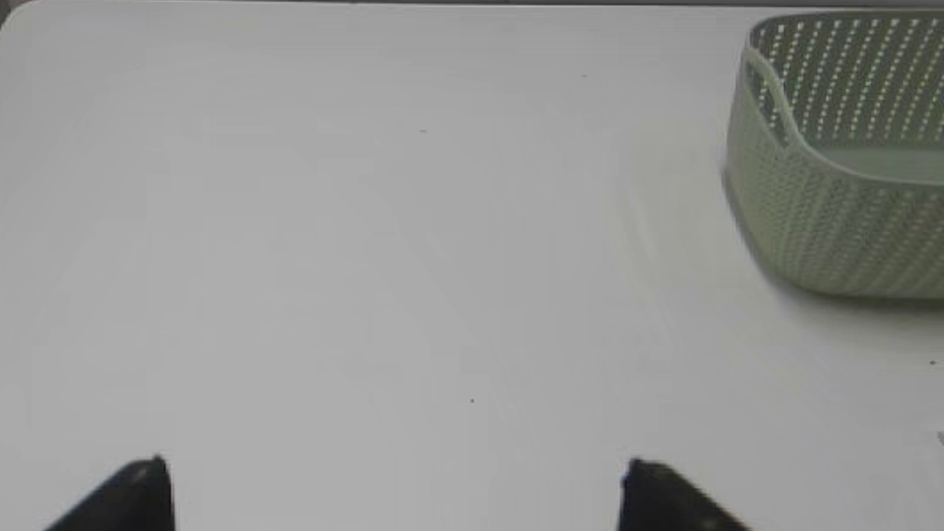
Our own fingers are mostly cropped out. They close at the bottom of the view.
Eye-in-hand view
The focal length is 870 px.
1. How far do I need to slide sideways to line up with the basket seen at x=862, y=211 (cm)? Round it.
22 to the right
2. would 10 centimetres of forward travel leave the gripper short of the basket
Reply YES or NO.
YES.
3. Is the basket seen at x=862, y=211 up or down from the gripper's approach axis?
down
